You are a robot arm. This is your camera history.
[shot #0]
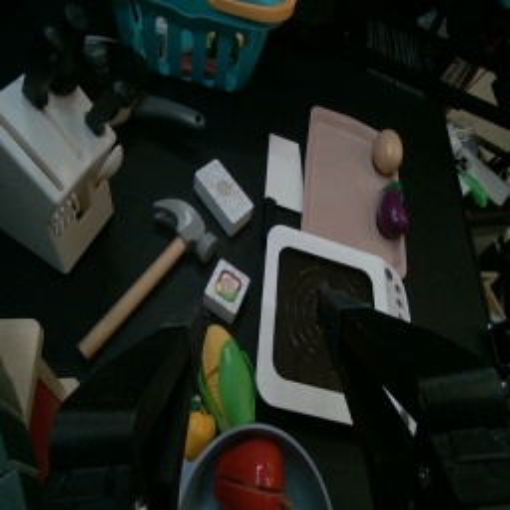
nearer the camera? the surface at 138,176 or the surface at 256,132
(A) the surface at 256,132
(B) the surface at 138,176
(B) the surface at 138,176
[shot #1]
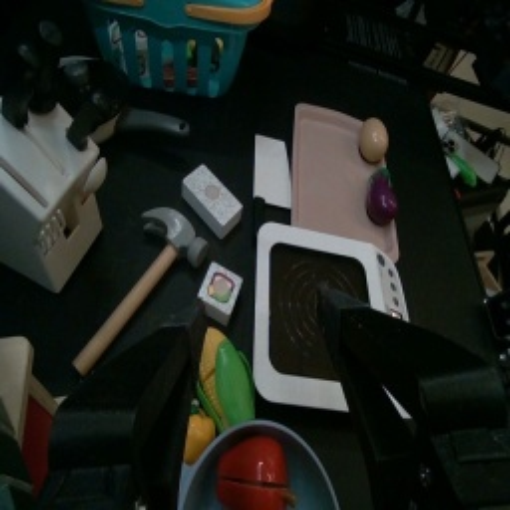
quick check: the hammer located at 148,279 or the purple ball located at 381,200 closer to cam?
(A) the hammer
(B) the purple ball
(A) the hammer
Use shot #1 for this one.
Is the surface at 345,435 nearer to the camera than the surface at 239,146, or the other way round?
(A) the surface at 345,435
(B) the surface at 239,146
(A) the surface at 345,435
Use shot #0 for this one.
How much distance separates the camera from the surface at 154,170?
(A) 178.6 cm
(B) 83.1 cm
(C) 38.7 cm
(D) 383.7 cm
(C) 38.7 cm
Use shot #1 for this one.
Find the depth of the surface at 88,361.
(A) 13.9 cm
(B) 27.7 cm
(B) 27.7 cm
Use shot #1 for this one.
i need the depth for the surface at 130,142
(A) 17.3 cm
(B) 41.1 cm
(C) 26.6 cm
(B) 41.1 cm
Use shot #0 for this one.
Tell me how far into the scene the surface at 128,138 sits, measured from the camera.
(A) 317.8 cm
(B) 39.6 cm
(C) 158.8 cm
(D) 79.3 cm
(B) 39.6 cm
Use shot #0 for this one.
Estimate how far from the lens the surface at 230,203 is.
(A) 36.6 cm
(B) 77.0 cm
(A) 36.6 cm
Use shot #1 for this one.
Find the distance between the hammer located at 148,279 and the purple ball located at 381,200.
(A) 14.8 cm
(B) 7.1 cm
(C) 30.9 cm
(C) 30.9 cm
